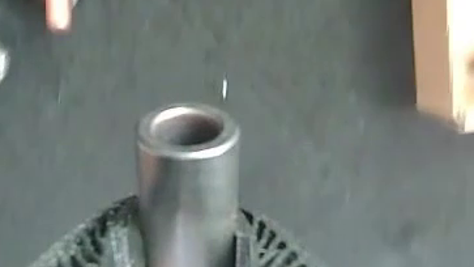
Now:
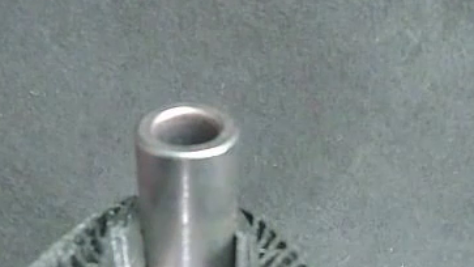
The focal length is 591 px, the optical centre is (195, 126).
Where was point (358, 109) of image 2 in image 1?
out of view
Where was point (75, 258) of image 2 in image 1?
on the gripper
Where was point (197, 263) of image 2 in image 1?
moved
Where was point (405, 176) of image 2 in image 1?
out of view
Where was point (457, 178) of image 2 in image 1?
out of view
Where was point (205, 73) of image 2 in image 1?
out of view
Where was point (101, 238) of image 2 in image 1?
on the gripper
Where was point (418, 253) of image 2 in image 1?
out of view
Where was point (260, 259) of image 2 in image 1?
on the gripper
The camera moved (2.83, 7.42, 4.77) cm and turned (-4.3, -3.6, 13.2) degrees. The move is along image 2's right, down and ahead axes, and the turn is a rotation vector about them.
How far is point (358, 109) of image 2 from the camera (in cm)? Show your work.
Match in image 1: out of view, so can't triangulate
Estimated depth ≈ 25.5 cm
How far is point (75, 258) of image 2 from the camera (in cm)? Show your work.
Match in image 1: it moves with the camera, so can't triangulate
Estimated depth ≈ 11.0 cm
